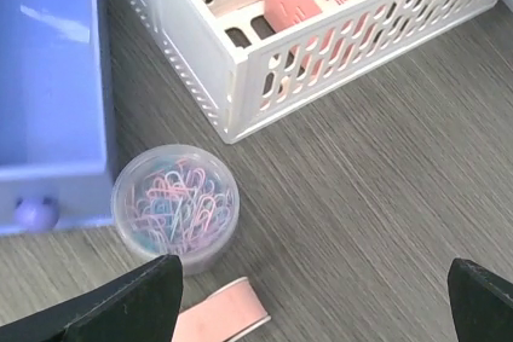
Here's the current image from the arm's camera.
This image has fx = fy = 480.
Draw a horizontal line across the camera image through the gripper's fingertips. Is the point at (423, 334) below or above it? Below.
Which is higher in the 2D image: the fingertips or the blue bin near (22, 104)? The blue bin near (22, 104).
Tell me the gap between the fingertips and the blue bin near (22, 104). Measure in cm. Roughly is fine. 23cm.
